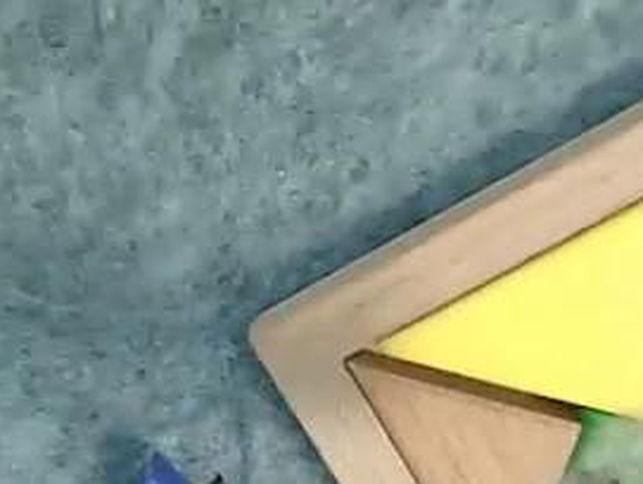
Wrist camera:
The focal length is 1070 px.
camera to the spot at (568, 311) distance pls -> Roughly 14.9cm
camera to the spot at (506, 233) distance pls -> Roughly 14.7cm
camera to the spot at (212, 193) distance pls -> Roughly 15.6cm
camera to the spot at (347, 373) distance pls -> Roughly 15.2cm
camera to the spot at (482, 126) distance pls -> Roughly 15.3cm
